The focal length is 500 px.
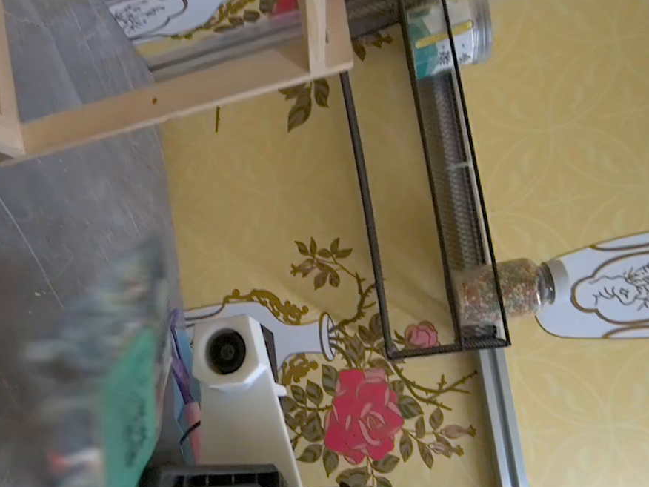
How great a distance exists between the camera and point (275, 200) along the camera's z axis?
2.562 ft

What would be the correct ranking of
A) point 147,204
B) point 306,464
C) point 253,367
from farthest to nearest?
1. point 306,464
2. point 147,204
3. point 253,367

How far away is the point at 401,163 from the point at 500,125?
13.6 centimetres

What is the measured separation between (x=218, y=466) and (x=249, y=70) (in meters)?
0.206

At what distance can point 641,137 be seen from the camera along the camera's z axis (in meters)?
0.798

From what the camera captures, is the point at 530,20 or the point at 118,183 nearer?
the point at 118,183

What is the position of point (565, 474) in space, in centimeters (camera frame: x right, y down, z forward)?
(30.1, 28.7, 73.2)

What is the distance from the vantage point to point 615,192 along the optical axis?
30.99 inches

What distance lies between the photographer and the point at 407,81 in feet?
2.618

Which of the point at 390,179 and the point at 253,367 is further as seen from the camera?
the point at 390,179

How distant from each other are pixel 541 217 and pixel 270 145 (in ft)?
1.255

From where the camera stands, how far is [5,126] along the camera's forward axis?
0.892 ft

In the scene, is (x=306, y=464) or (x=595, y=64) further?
(x=595, y=64)

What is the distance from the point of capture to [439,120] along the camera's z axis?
728 mm

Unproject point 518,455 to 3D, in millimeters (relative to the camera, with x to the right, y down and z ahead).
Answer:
(240, 260, 711)

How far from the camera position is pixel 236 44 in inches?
30.85

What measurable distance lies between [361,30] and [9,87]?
581 millimetres

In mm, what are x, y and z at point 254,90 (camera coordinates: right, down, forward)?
(-42, -81, 291)

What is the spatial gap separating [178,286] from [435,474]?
432mm

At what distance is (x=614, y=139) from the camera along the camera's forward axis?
2.618 feet

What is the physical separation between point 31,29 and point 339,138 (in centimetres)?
48.8

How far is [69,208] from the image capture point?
385 millimetres

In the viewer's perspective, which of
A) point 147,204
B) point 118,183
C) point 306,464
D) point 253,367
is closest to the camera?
point 253,367
